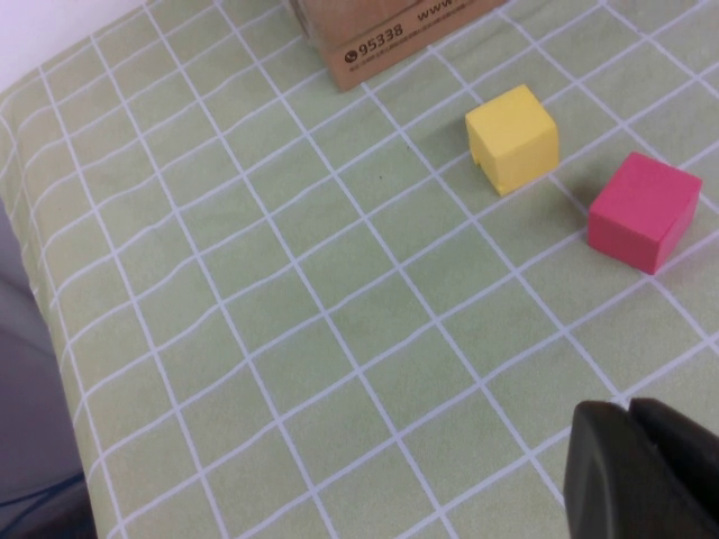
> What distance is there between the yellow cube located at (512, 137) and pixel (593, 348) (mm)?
Approximately 111 mm
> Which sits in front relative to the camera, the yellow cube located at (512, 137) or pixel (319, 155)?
The yellow cube located at (512, 137)
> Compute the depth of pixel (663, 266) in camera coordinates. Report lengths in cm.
Approximately 32.6 cm
